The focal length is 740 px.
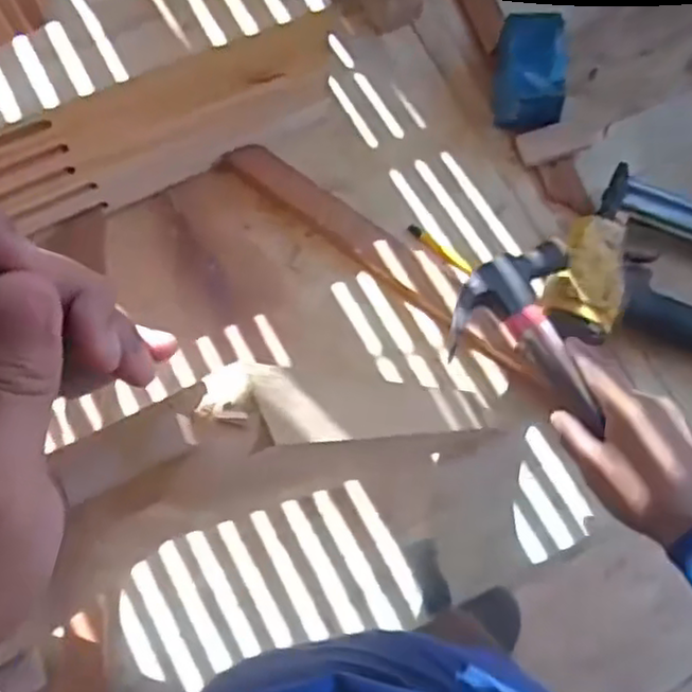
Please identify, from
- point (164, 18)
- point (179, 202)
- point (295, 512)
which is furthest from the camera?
point (179, 202)

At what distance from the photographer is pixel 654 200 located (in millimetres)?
642

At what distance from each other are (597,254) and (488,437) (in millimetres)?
177

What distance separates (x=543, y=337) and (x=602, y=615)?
1.02 metres

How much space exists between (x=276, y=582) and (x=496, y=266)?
31.2cm

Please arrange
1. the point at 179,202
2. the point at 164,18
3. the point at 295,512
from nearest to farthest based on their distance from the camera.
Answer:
the point at 164,18
the point at 295,512
the point at 179,202

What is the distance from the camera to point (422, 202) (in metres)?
0.70

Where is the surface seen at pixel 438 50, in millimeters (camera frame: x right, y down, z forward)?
(90, -290, 728)

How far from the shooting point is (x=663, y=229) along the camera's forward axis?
64.9 centimetres

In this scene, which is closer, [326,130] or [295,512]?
[295,512]

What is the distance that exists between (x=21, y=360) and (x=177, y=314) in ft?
1.55

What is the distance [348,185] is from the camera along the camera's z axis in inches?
27.43

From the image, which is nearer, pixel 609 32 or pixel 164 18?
pixel 164 18

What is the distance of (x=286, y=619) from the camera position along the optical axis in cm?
60.1

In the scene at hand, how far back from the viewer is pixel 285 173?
2.276 feet

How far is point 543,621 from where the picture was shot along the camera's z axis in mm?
1445

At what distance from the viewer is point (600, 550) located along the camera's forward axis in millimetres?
1393

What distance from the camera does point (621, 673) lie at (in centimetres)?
132.8

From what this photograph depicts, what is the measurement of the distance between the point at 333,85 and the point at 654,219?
0.32m

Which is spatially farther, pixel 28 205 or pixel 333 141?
pixel 333 141

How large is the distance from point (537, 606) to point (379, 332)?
1.01 meters

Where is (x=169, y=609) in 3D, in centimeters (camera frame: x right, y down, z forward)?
(-14.4, 21.5, 60.1)

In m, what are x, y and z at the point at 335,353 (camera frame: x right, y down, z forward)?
(-0.009, 0.007, 0.657)
